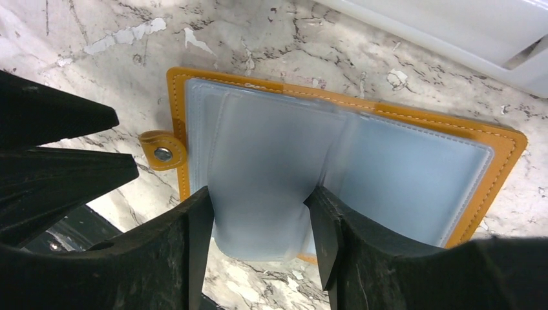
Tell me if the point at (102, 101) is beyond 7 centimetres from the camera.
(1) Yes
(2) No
1
